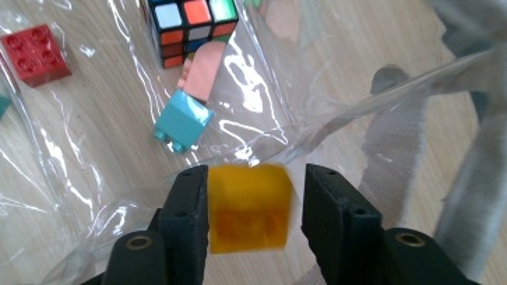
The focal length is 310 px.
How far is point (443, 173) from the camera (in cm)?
30.6
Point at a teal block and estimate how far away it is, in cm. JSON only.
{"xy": [183, 123], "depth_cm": 22.1}
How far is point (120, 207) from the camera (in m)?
0.24
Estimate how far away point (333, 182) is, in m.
0.09
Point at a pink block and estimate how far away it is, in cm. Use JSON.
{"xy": [206, 69], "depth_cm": 22.3}
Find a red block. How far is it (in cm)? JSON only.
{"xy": [37, 55], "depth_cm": 20.9}
